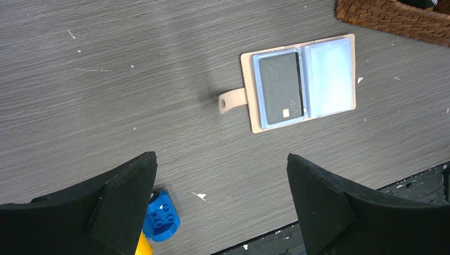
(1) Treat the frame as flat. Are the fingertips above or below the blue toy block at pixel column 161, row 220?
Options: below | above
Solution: above
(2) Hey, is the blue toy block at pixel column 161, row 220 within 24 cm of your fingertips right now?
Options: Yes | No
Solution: Yes
